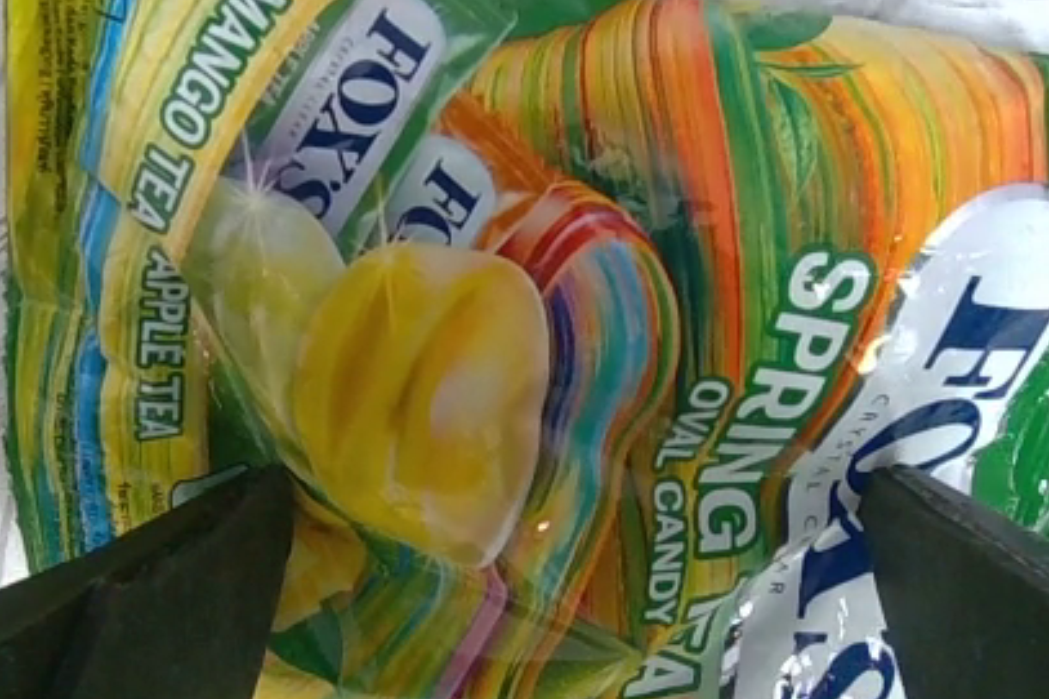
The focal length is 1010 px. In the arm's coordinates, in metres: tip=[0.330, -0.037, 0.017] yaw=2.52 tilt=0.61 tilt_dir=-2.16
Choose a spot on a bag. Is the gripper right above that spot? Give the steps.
Bag: pixel (578, 264)
Spot straight below the gripper: (579, 493)
Gap right in the picture ~ 0.000 m
Gap up in the picture ~ 0.037 m
Picture right, in the arm's axes = (cos(yaw), sin(yaw)) = (cos(2.52), sin(2.52)) = (-0.813, 0.582)
Picture up, in the arm's axes = (-sin(yaw), cos(yaw)) = (-0.582, -0.813)
Move = gap right * picture right + gap up * picture up = 0.000 * (-0.813, 0.582) + 0.037 * (-0.582, -0.813) = (-0.022, -0.030) m
Goal = tip + move = (0.330, -0.037) + (-0.022, -0.030) = (0.308, -0.067) m
Distance to move = sqrt((-0.022)**2 + (-0.030)**2) = 0.037 m
Lined up (within 0.02 m)? 0.037 >= 0.02, so no
